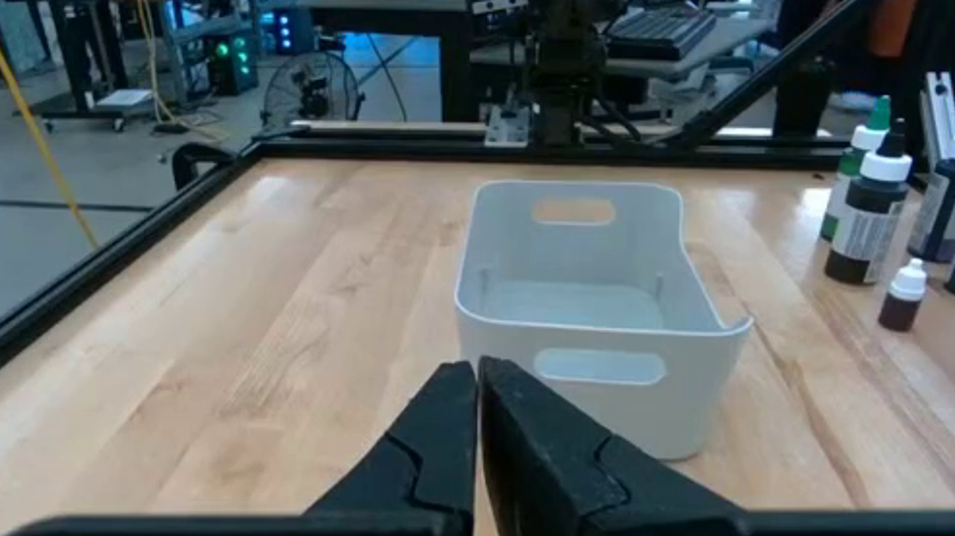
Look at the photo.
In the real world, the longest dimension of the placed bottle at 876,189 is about 120 mm.
